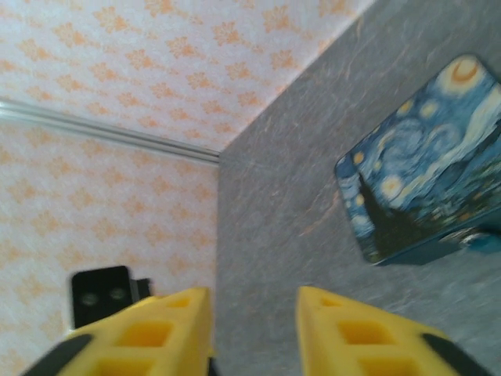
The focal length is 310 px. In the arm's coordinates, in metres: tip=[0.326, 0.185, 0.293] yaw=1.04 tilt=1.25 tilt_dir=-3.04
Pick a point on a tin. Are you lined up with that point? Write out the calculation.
Tin: pixel (423, 189)
Spot straight below the gripper: right of the image
Gap right in the image ~ -0.055 m
Gap up in the image ~ 0.098 m
Image right, in the arm's axes = (cos(yaw), sin(yaw)) = (cos(1.04), sin(1.04)) = (0.506, 0.862)
Image up, in the arm's axes = (-sin(yaw), cos(yaw)) = (-0.862, 0.506)
Move = gap right * image right + gap up * image up = -0.055 * (0.506, 0.862) + 0.098 * (-0.862, 0.506) = (-0.112, 0.002) m
Goal = tip + move = (0.326, 0.185) + (-0.112, 0.002) = (0.214, 0.187) m
Distance to move = sqrt((-0.112)**2 + 0.002**2) = 0.112 m
Lined up (within 0.02 m)? 0.112 >= 0.02, so no
